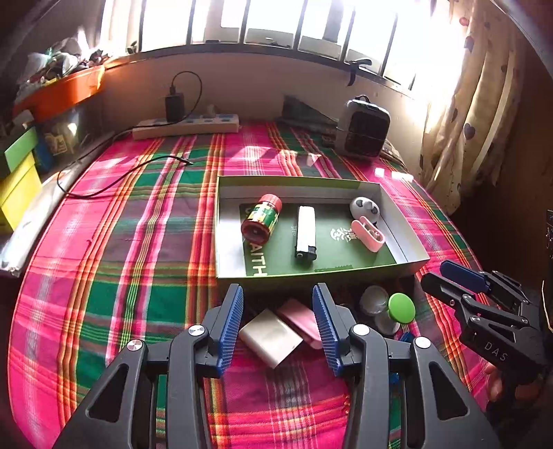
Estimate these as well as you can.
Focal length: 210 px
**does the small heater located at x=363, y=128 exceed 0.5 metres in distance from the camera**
no

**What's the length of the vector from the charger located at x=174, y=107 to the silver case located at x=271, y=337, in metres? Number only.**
0.488

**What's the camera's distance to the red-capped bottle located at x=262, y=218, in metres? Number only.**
0.211

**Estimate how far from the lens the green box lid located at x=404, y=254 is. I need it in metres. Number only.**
0.254

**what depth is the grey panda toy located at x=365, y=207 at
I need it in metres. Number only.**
0.275

